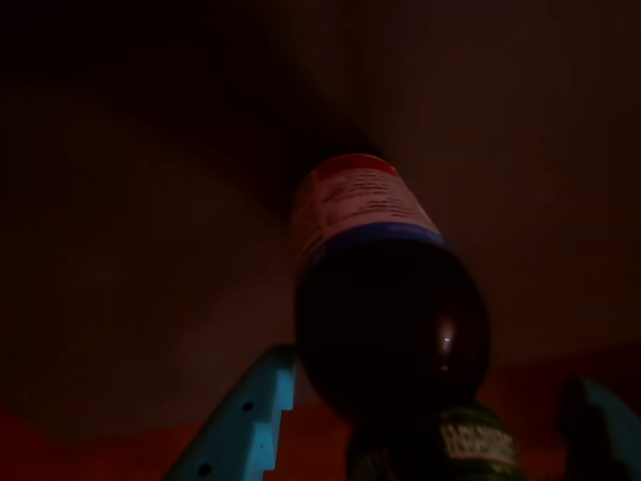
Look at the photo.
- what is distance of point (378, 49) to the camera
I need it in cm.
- 12.9 centimetres, roughly.
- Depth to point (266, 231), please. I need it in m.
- Around 0.167 metres.
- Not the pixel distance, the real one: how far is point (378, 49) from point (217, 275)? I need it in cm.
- roughly 12.2 centimetres
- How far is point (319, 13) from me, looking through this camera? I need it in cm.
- Looks like 12.2 centimetres.
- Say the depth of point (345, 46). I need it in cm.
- Somewhere near 12.8 centimetres.
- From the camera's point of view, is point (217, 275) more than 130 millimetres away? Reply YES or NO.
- YES
